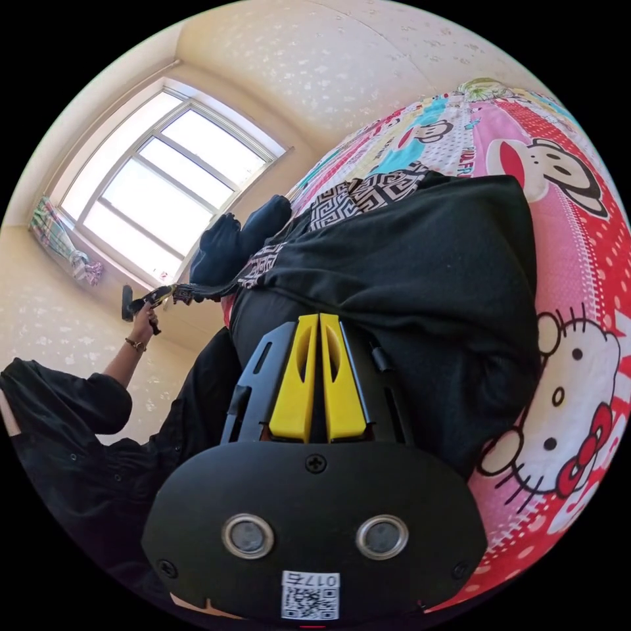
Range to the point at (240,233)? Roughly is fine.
61 cm

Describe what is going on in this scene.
A black and yellow gripper is held over a black garment with a patterned trim, lying on a bed with a colorful cartoon bedspread. A person in dark clothing is at the left, with a hand holding a dark device near the far end of the garment. A bright window and patterned wallpaper are in the background.

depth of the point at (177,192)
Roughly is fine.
101 cm

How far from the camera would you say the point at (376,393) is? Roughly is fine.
7 cm

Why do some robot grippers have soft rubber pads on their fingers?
The pads add grip and help keep objects from slipping or being damaged.

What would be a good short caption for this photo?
Handling a black garment on a cartoon-print bed

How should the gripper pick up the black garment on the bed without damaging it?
Pinch a loose fold gently and lift slowly

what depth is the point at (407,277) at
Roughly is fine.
10 cm

